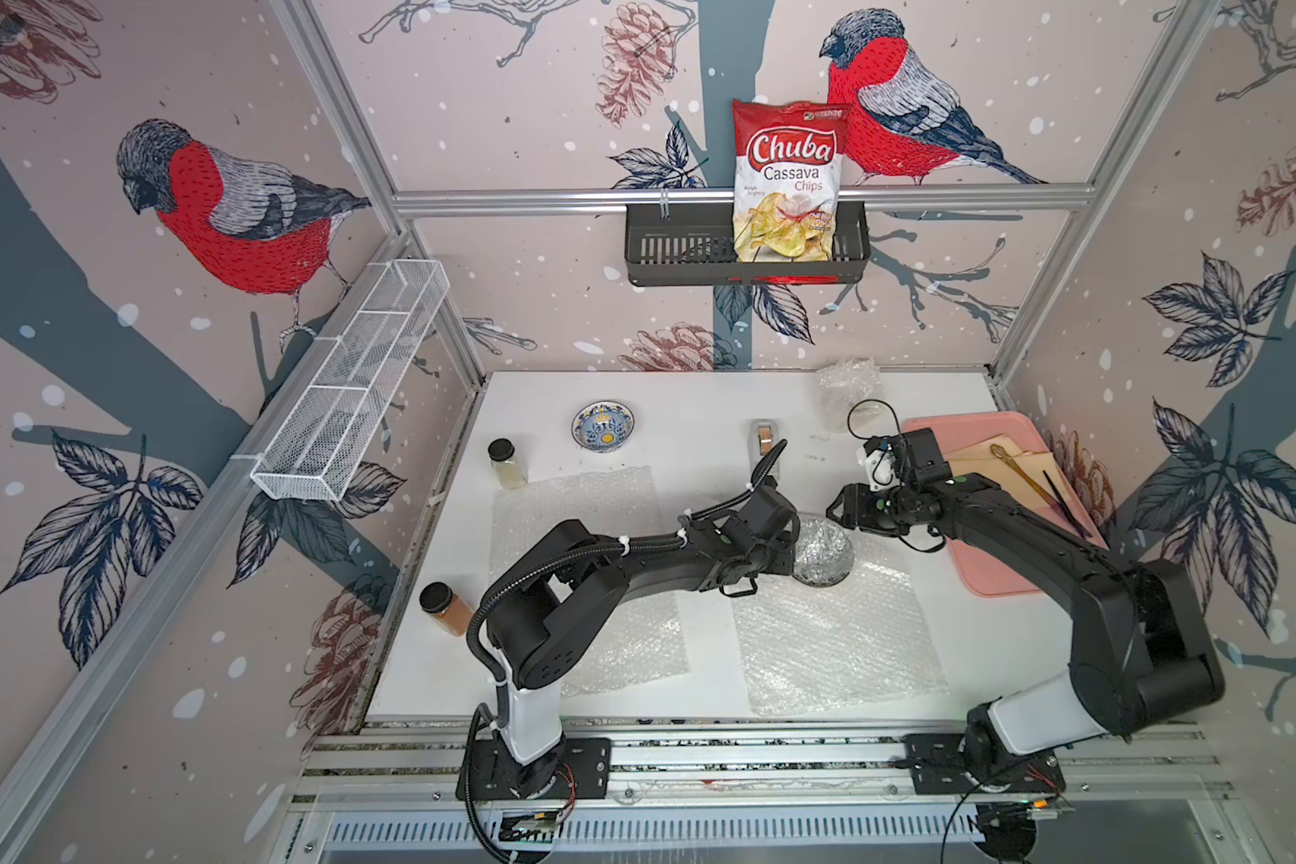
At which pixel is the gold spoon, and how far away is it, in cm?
(996, 449), 107.9 cm
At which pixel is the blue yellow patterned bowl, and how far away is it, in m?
(600, 426), 1.119 m
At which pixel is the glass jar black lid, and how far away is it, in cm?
(511, 476), 102.1 cm
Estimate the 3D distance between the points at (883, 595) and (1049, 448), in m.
0.494
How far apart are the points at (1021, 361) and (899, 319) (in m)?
0.288
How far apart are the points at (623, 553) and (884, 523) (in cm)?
42.6
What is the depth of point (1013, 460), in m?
1.066
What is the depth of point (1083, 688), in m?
0.478
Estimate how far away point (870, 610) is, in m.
0.887
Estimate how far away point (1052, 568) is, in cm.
51.1
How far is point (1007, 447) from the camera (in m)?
1.080
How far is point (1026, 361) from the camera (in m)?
1.185
